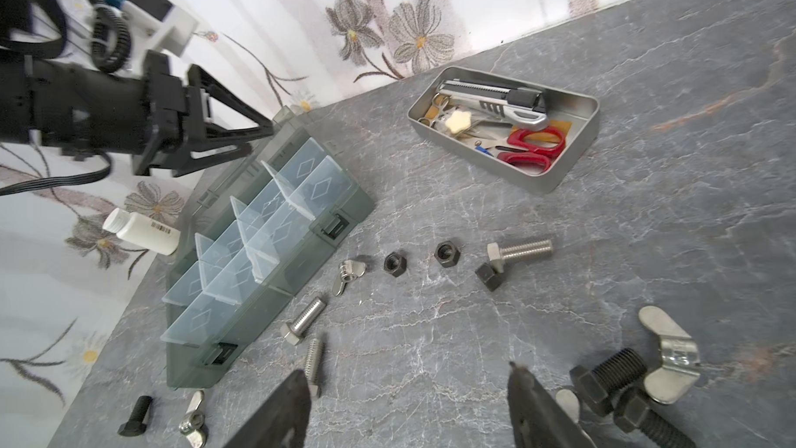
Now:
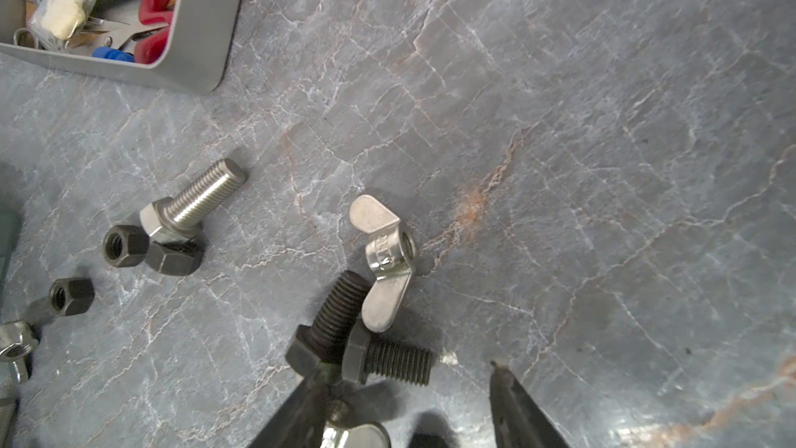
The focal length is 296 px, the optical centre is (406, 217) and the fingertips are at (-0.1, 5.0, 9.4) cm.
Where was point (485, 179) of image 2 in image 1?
[777, 345]
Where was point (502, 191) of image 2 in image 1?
[794, 361]
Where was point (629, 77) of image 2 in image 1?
out of view
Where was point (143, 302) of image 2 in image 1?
[440, 291]
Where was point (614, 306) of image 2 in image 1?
out of view
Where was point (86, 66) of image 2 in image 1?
[460, 149]
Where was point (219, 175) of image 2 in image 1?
[543, 245]
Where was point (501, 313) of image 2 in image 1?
out of view
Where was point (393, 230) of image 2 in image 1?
[688, 342]
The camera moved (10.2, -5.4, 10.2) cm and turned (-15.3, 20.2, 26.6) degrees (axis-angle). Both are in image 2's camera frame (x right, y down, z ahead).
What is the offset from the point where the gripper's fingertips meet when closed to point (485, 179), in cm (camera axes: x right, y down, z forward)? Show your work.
Same point in image 1: (777, 345)
Lens distortion: small
Corrected for the turn = (777, 345) rotated by (15.3, -20.2, -26.6) degrees = (583, 132)
Disparity in x = 583 - 485 = 98 px
Pixels from centre = 583 - 406 = 177 px
Depth = (focal length * move right - pixels from centre * move ahead) / disparity = (296 * 10.2 - 177 * 10.2) / 98 = (3019.2 - 1805.4) / 98 = 1213.8 / 98 = 12.4 cm
Right of the camera = (x - centre x) * depth / focal length = (485 - 406) * 12.4 / 296 = 3.3 cm
Down from the camera = (y - centre y) * depth / focal length = (179 - 217) * 12.4 / 296 = -1.6 cm
From the fingertips = (right, down, depth) - fingertips = (3.3, -1.6, 12.4) - (-0.1, 5.0, 9.4) = (3.4, -6.6, 3.0) cm
Between the fingers? no
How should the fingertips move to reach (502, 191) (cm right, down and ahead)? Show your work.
Same point in image 1: (794, 361)
Lens distortion: small
Corrected for the turn = (794, 361) rotated by (15.3, -20.2, -26.6) degrees = (593, 138)
Disparity in x = 593 - 502 = 91 px
Pixels from centre = 593 - 406 = 187 px
Depth = (focal length * move right - pixels from centre * move ahead) / disparity = (296 * 10.2 - 187 * 10.2) / 91 = (3019.2 - 1907.4) / 91 = 1111.8 / 91 = 12.2 cm
Right of the camera = (x - centre x) * depth / focal length = (502 - 406) * 12.2 / 296 = 4.0 cm
Down from the camera = (y - centre y) * depth / focal length = (191 - 217) * 12.2 / 296 = -1.1 cm
From the fingertips = (right, down, depth) - fingertips = (4.0, -1.1, 12.2) - (-0.1, 5.0, 9.4) = (4.1, -6.1, 2.8) cm
Between the fingers? no
